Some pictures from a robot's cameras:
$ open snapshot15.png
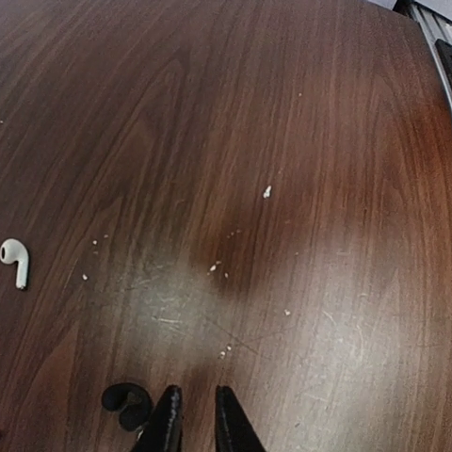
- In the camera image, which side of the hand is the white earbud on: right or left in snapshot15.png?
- Left.
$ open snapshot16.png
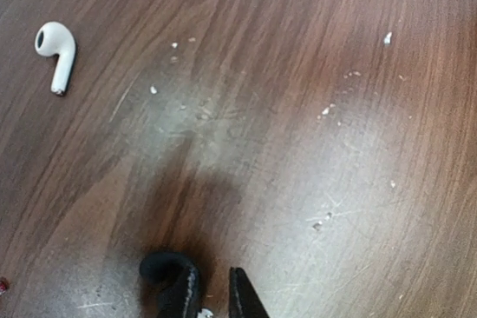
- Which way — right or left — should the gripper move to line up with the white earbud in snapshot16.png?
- Left.
